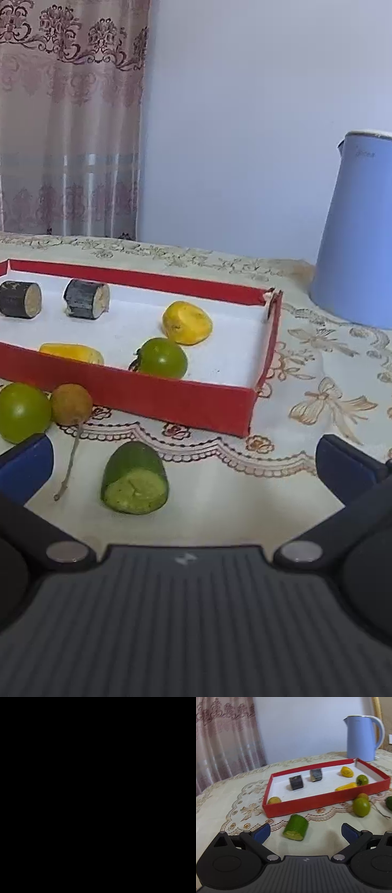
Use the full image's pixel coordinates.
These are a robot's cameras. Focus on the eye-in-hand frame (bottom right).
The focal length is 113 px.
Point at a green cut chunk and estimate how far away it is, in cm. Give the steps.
Pixel: (296, 827)
Edge pixels: (287, 823), (306, 832)
Span in the image = √((306 - 287)² + (832 - 823)²) = 21 px
Physical span ≈ 3.2 cm
Distance from the camera = focal length × physical span / span in the image = 113 × 3.2 / 21 = 17.2 cm
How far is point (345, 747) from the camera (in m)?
1.118
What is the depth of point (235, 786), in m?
0.421
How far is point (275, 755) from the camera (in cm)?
126.5
